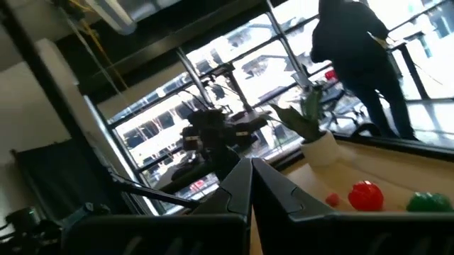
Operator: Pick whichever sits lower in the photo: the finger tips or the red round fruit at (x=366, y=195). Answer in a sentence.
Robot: The red round fruit at (x=366, y=195) is lower in the photo.
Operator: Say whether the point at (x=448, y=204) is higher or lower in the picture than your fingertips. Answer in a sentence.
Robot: In the picture, the point at (x=448, y=204) appears lower than the fingertips.
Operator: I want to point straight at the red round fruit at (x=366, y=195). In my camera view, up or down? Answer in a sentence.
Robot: In image space, the end effector points at the red round fruit at (x=366, y=195) after moving down.
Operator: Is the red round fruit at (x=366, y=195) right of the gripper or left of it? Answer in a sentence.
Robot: To reach the red round fruit at (x=366, y=195), the hand has to go right.
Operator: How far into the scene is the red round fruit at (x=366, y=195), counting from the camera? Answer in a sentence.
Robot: Relative to the camera, the red round fruit at (x=366, y=195) sits at a depth of 408 mm.
